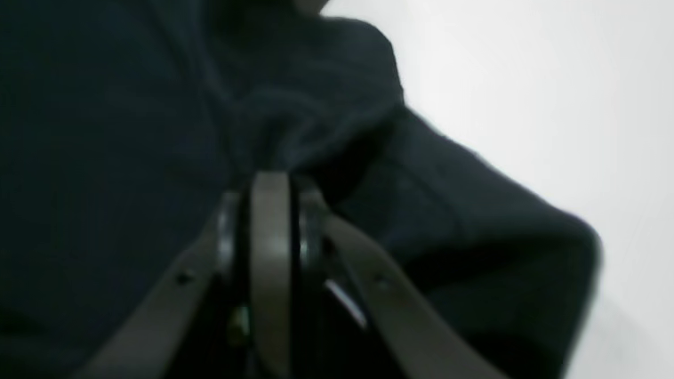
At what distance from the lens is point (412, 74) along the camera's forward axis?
20.5 cm

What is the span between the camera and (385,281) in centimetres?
8.4

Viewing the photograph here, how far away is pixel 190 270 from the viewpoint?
84 mm

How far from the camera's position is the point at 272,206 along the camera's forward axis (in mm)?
98

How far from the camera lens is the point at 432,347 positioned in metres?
0.068
